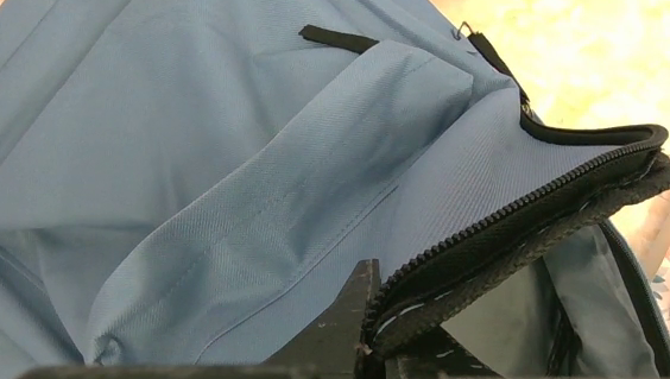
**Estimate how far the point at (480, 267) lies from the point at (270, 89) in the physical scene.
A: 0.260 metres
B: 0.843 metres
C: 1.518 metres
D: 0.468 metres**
A

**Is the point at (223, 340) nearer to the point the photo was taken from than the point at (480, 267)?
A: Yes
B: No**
B

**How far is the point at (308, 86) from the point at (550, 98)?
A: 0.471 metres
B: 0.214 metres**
B

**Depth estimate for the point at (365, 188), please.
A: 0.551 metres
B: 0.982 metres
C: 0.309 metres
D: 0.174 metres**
C

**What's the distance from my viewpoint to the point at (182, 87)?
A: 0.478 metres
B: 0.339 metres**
B

